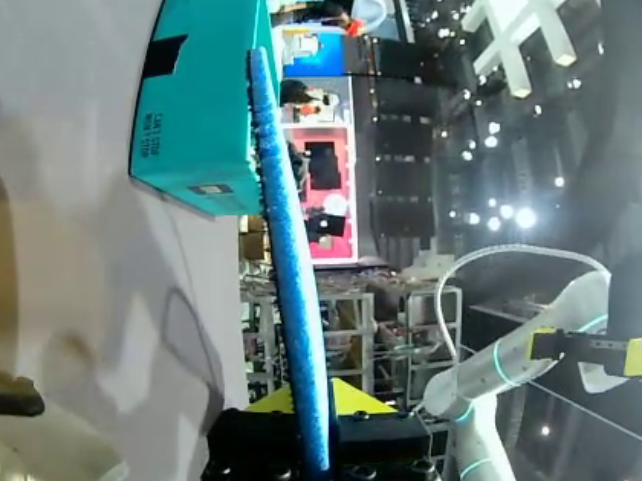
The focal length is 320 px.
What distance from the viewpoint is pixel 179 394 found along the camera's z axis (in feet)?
1.328

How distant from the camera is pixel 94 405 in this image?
206 millimetres

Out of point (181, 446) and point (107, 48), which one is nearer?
point (107, 48)

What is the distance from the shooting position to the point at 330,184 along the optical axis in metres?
6.709

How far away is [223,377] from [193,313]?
9.10 inches

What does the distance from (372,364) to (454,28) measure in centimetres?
759.7

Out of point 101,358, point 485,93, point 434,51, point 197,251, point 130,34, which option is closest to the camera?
point 101,358

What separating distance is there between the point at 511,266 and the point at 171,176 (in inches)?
241.10

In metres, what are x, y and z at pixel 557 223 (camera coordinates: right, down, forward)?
(3.798, -0.344, 4.217)

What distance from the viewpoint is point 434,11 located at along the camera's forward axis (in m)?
6.385

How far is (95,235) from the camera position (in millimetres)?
250

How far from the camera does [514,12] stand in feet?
13.300

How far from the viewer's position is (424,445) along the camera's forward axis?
6.0cm

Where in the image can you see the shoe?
(2, 402)

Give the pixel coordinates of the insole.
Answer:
[289,264]

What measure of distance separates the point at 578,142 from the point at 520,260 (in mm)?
2370

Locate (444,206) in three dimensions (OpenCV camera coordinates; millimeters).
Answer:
(2618, -747, 6561)

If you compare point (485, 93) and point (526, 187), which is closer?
point (526, 187)

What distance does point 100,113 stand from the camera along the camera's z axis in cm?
24.2
